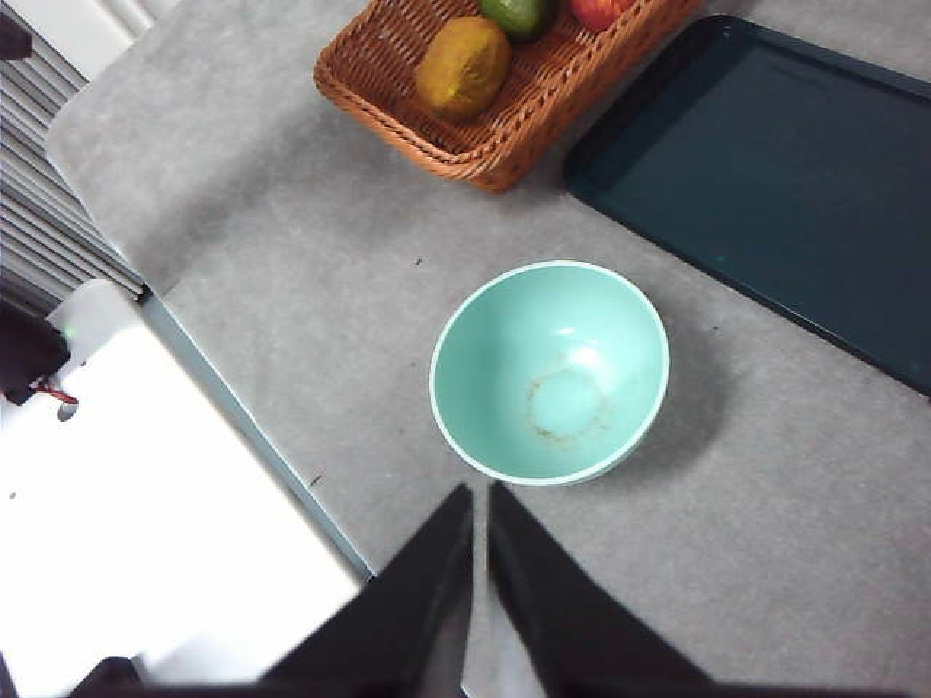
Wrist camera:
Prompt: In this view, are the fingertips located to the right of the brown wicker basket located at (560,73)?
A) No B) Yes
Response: A) No

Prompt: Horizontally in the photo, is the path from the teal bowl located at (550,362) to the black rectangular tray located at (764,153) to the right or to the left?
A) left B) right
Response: B) right

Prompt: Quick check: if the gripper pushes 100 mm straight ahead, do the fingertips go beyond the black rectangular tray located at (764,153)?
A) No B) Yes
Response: A) No

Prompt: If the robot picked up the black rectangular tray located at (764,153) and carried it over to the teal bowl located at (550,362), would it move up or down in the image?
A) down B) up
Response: A) down

